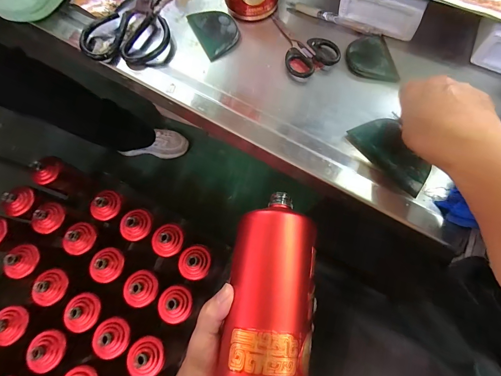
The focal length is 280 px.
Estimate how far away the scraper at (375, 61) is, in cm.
36.9
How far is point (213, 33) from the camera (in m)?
0.386
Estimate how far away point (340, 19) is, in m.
0.389
